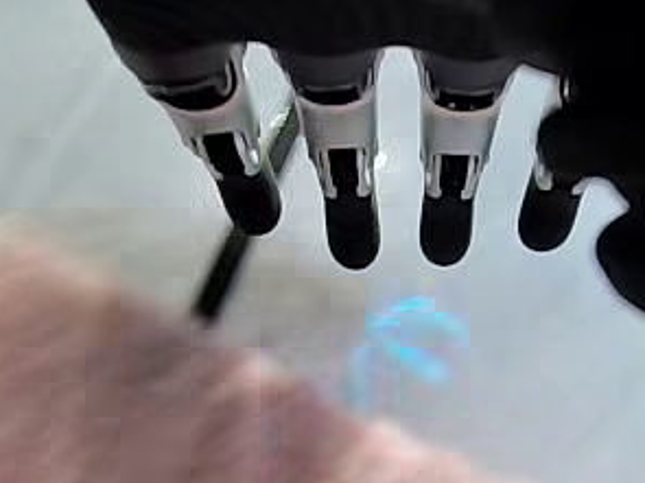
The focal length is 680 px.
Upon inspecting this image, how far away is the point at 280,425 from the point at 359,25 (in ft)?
0.39

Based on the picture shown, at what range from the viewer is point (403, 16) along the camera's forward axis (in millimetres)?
85

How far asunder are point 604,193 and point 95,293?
21.2 cm

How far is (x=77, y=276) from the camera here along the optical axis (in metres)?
0.18

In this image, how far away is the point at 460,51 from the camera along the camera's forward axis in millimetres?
91

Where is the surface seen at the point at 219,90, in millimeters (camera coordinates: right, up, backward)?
(-17, 25, -126)

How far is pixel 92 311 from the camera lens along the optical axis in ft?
0.58

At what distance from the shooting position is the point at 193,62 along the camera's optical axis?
10.6 centimetres

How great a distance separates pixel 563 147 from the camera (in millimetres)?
69

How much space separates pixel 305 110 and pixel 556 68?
80mm

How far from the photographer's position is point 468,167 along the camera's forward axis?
15.9 cm

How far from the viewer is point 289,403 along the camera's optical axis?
0.590 feet

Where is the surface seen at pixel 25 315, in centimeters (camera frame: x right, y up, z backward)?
(-6.9, -1.8, -17.2)

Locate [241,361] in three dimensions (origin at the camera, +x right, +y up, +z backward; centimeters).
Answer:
(-2.1, -3.2, -18.2)

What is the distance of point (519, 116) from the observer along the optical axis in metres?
0.28
